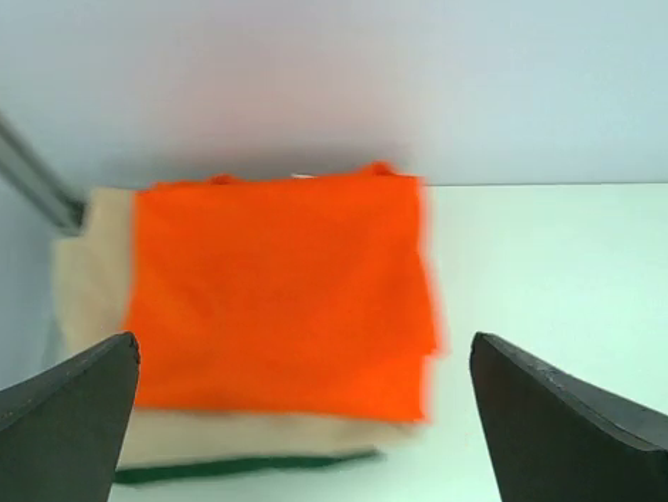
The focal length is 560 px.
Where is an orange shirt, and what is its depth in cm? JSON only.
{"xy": [276, 295], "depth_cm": 41.5}
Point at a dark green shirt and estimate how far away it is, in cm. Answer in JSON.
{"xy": [236, 468], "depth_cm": 41.2}
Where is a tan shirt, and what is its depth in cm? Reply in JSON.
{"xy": [91, 251], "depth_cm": 46.9}
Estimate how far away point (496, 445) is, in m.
0.129
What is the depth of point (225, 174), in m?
0.525
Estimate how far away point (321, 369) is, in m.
0.390
